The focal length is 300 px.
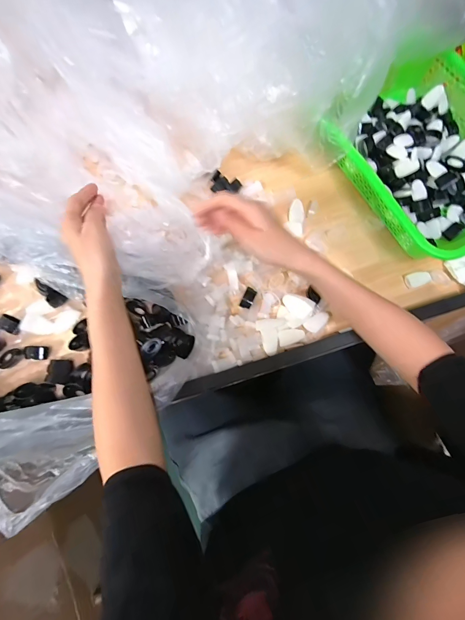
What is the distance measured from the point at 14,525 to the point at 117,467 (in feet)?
0.471

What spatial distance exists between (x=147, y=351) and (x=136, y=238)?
0.177 meters

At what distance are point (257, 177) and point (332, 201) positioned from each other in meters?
0.143

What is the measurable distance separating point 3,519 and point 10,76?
527 millimetres

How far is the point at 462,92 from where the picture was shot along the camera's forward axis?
49.9 cm

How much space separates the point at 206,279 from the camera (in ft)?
1.539

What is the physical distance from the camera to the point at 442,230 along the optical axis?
480 millimetres

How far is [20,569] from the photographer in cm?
52.4

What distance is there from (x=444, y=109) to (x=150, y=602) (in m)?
0.770

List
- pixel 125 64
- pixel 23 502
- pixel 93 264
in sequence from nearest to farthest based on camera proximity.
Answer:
1. pixel 93 264
2. pixel 23 502
3. pixel 125 64

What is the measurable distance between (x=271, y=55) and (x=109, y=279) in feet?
1.259

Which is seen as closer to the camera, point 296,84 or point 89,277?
point 89,277

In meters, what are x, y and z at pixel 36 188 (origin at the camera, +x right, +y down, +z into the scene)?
(-0.262, -0.163, 0.410)

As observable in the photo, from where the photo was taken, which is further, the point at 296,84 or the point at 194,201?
the point at 194,201

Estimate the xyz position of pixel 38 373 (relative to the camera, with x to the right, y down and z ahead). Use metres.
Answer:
(-0.274, 0.089, 0.437)

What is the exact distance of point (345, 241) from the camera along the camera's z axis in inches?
19.57

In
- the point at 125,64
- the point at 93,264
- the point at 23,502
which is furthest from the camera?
the point at 125,64

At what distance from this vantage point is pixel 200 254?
1.518 feet

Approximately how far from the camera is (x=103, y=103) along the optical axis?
458mm

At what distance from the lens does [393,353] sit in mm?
368

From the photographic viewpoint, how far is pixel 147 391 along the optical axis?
38.0 cm

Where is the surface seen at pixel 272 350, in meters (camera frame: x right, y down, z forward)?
(0.060, 0.059, 0.447)
